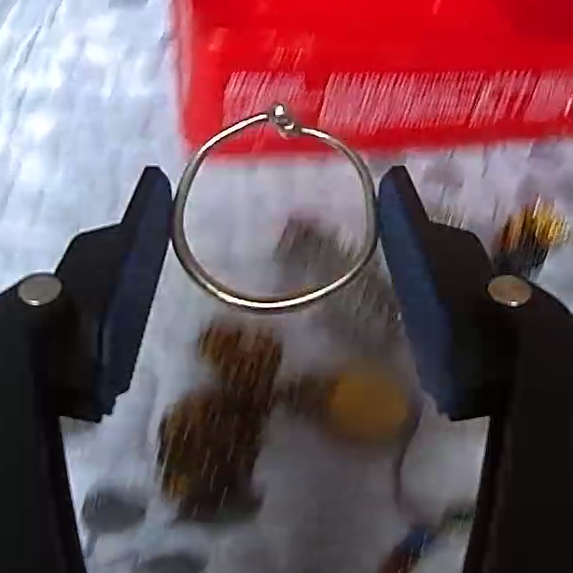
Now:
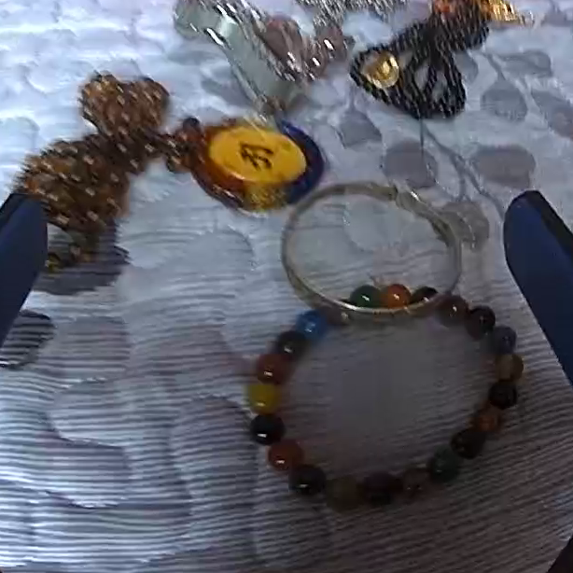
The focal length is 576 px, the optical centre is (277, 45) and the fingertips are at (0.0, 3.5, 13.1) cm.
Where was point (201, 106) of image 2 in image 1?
[309, 356]
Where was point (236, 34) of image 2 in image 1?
[337, 279]
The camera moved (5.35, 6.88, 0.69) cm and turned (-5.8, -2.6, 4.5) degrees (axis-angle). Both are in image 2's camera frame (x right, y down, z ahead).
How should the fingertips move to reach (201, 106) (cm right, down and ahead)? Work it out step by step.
In image 1: (309, 356)
Lens distortion: too large to triangulate
Depth by eye: about 19.1 cm
Right of the camera = (x - centre x) * depth / focal length = (201 - 277) * 19.1 / 576 = -2.5 cm
Down from the camera = (y - centre y) * depth / focal length = (106 - 45) * 19.1 / 576 = 2.0 cm
Offset = (right, down, depth) - fingertips = (-2.5, 2.0, 19.1) - (0.0, 3.5, 13.1) = (-2.5, -1.5, 6.0) cm
If I closed now, would that point be between the fingertips? no
